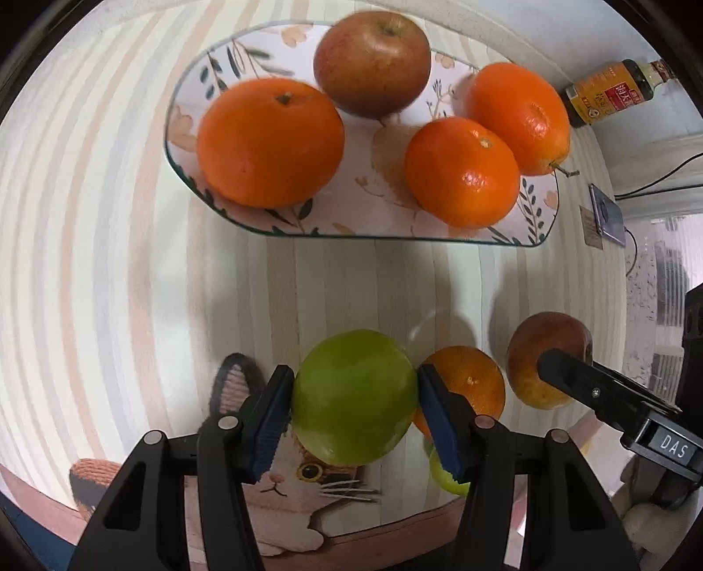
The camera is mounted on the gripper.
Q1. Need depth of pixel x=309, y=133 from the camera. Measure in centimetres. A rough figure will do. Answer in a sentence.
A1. From where the picture was taken, pixel x=309, y=133 is about 9 centimetres away.

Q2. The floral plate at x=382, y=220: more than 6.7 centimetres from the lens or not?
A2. yes

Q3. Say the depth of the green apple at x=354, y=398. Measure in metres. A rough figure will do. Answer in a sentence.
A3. The z-distance from the camera to the green apple at x=354, y=398 is 0.09 metres.

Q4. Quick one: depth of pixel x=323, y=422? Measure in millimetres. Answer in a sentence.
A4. Pixel x=323, y=422 is at a depth of 90 millimetres.

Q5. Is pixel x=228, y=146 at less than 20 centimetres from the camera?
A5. yes

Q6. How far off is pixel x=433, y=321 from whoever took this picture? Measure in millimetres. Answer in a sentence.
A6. In this image, the depth of pixel x=433, y=321 is roughly 160 millimetres.

